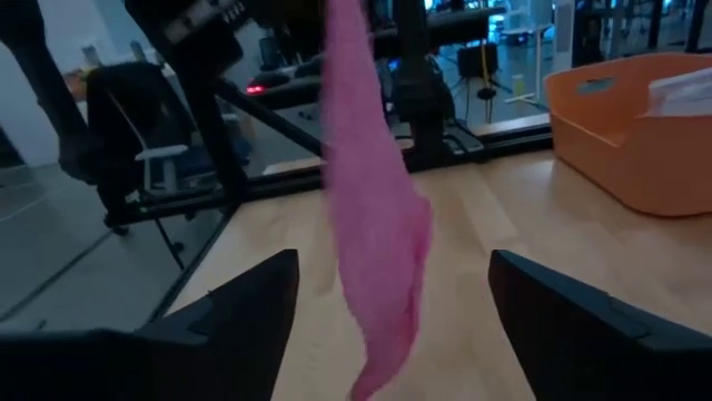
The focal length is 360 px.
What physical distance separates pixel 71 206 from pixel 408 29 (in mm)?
4082

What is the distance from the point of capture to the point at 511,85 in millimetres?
3827

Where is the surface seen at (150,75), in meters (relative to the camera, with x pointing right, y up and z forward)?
(-1.211, 0.736, 2.071)

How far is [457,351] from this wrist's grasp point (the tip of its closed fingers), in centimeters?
22.6

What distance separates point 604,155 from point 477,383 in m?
0.318

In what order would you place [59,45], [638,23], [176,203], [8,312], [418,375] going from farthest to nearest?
[59,45] → [638,23] → [8,312] → [176,203] → [418,375]

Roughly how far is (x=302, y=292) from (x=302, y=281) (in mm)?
21

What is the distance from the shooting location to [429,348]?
305 millimetres

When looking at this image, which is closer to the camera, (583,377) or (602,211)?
(583,377)

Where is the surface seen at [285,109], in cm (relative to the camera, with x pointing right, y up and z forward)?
(-21.2, 26.4, 102.9)

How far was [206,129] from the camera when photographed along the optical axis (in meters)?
0.604

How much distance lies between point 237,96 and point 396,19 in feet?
0.907

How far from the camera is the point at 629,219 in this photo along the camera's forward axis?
15.56 inches

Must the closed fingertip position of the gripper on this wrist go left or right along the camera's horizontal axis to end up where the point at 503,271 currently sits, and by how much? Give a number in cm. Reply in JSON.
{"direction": "right", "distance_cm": 2.8}

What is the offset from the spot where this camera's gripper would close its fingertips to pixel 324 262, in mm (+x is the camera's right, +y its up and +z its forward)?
(-54, -56, 339)

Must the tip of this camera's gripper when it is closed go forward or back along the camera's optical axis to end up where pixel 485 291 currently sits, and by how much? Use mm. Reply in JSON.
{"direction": "forward", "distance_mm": 240}

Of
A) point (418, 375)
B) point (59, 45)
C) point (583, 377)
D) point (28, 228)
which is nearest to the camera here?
point (583, 377)

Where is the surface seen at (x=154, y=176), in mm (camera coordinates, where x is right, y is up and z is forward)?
(-1120, 140, 1952)

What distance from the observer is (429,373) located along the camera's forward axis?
0.930 feet

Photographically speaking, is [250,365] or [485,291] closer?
[250,365]

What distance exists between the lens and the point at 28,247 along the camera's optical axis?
108.93 inches

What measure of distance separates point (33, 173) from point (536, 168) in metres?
6.343

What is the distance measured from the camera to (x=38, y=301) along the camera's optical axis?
6.676 ft

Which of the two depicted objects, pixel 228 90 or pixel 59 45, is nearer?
pixel 228 90

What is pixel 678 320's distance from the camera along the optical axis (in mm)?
279

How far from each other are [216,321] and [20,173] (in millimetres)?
6575

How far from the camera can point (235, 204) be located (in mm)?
667
